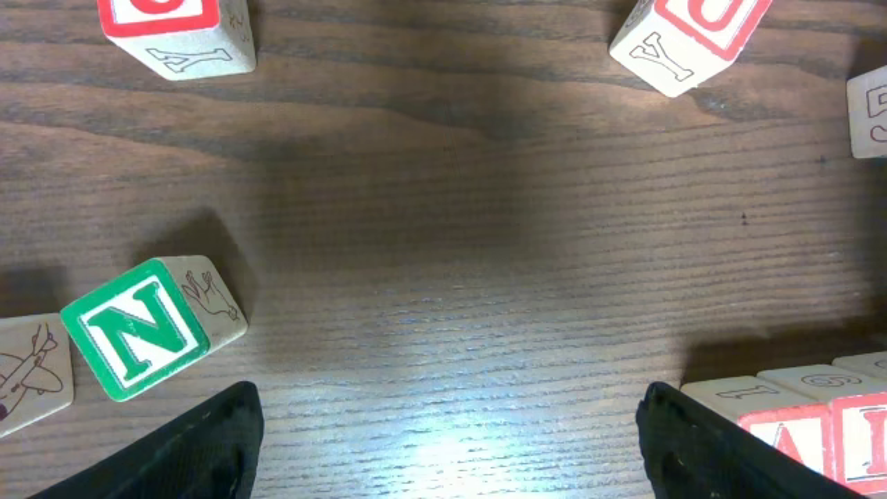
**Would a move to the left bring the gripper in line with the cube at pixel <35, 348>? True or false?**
true

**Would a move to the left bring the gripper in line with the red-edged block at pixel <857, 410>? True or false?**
false

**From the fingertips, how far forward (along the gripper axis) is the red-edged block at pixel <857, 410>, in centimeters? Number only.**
3.1

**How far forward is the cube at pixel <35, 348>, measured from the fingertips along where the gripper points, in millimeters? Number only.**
34

